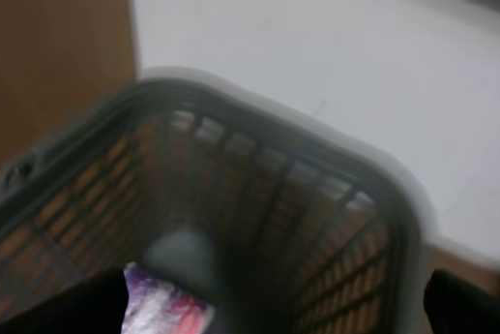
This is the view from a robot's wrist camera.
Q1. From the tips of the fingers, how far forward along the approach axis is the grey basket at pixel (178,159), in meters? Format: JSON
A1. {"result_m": 0.264}

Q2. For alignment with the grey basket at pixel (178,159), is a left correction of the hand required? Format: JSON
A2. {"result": true}

